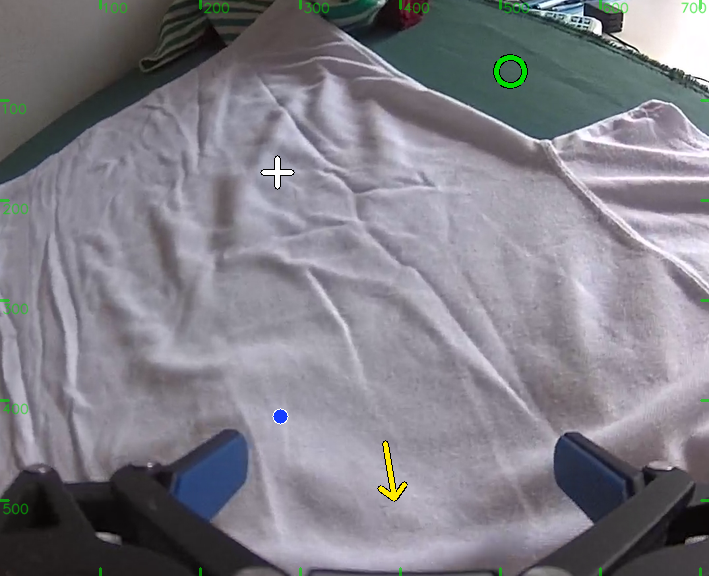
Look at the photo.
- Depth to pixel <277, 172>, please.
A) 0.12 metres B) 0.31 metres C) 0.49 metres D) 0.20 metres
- B)
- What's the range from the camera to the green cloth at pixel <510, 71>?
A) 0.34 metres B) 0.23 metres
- A)
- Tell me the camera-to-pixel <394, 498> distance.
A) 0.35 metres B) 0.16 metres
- B)
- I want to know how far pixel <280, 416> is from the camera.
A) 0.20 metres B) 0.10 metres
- A)
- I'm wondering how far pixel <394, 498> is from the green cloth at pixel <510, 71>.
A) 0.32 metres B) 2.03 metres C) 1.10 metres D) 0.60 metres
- A)
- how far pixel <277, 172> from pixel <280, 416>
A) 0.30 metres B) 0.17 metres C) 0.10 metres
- B)
